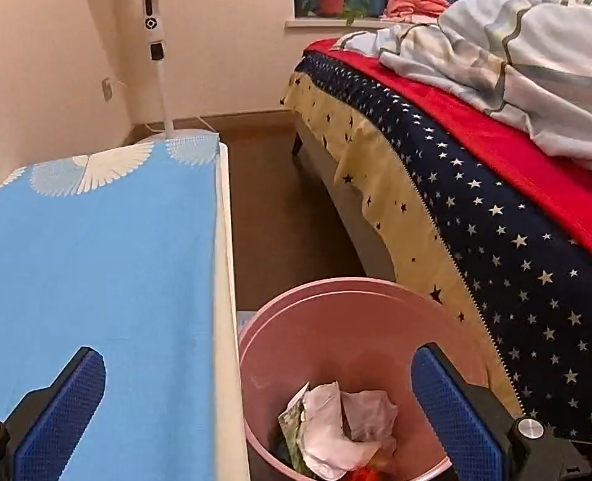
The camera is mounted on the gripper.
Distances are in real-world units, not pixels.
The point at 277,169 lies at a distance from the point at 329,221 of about 0.379 metres.
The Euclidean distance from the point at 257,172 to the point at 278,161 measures 0.118 metres.
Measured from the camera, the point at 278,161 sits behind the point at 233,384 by 1.162 metres.
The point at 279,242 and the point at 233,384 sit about 0.770 metres from each other.
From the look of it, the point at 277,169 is 1.383 metres from the camera.
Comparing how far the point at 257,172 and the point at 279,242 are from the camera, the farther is the point at 257,172.
